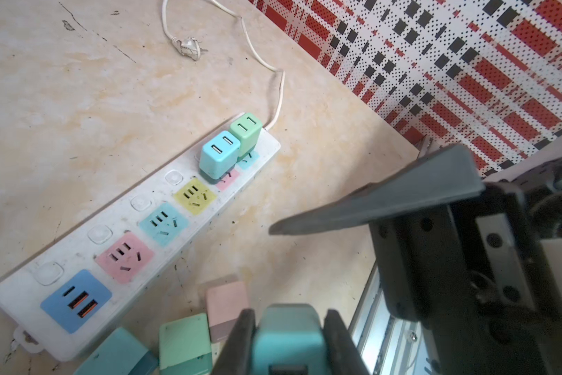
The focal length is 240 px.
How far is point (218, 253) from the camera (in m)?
0.275
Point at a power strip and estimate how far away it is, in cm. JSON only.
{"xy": [73, 248], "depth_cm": 20.2}
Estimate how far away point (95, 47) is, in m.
0.344
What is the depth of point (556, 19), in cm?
38.6
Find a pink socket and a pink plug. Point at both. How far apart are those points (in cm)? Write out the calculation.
Pink socket: at (126, 257), depth ≈ 21.4 cm
Pink plug: at (226, 306), depth ≈ 22.9 cm
Gap in the image plane ≈ 10.0 cm
Depth gap = 22.9 - 21.4 = 1.5 cm
Straight-line distance = sqrt(gap in the image plane^2 + depth gap^2) = sqrt(10.0^2 + 1.5^2) = 10.1 cm
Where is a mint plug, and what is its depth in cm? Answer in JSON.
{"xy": [246, 130], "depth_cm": 27.6}
